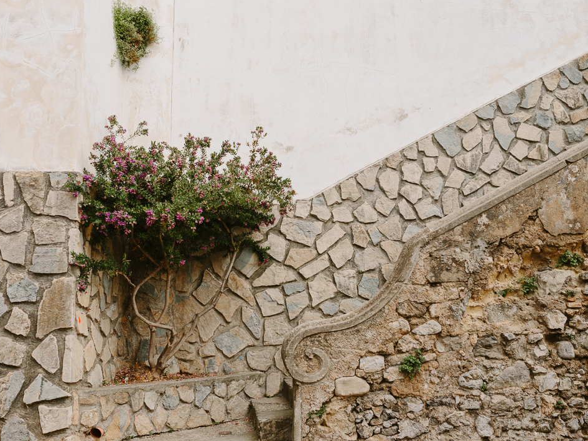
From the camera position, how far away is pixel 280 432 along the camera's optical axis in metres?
4.32

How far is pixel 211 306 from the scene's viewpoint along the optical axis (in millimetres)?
5288

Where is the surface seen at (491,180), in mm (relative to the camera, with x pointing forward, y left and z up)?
(5922, -2150, 440)

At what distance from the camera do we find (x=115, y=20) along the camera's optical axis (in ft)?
18.2

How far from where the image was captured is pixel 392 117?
5.96 meters

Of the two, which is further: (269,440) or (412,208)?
(412,208)

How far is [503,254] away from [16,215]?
12.6 feet

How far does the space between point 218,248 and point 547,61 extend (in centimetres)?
421

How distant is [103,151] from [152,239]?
88 centimetres

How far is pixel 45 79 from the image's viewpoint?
4.54 metres

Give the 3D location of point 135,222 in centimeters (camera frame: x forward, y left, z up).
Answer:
(448, 131, -2)

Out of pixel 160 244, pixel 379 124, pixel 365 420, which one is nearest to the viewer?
pixel 365 420

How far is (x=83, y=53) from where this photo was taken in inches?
182

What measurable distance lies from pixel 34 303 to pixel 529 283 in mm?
3815

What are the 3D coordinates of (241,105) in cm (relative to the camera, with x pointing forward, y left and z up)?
(586, 57, 124)

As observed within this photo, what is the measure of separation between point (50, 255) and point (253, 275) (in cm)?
198

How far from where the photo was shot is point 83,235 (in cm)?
456

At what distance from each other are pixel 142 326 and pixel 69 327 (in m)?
1.32

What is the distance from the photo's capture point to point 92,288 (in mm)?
4678

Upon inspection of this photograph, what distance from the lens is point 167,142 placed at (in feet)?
19.0

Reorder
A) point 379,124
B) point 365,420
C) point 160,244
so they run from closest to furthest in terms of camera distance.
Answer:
1. point 365,420
2. point 160,244
3. point 379,124

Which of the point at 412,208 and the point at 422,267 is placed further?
the point at 412,208

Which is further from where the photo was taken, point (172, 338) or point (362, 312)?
point (172, 338)
